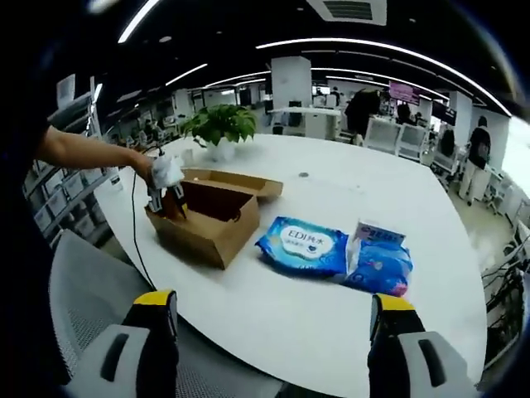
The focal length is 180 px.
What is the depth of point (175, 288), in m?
0.301
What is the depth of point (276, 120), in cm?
430.4
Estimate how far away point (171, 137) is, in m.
4.955
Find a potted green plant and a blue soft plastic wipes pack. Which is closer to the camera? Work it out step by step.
Potted green plant: at (221, 124), depth ≈ 70.3 cm
Blue soft plastic wipes pack: at (302, 248), depth ≈ 33.3 cm
Compare the depths: 33.3 < 70.3
Answer: blue soft plastic wipes pack
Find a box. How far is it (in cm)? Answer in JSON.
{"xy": [212, 211], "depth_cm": 49.1}
